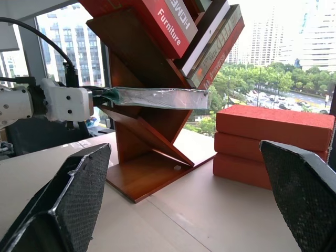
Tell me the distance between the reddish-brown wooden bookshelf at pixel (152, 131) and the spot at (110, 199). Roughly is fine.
177 mm
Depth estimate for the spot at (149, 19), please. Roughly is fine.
328 mm
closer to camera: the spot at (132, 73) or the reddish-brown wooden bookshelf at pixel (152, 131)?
the reddish-brown wooden bookshelf at pixel (152, 131)
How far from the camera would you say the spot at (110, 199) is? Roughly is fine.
454 mm
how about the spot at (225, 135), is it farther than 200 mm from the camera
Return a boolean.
true
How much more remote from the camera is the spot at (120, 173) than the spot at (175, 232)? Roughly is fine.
166 mm
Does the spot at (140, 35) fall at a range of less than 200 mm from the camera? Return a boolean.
false
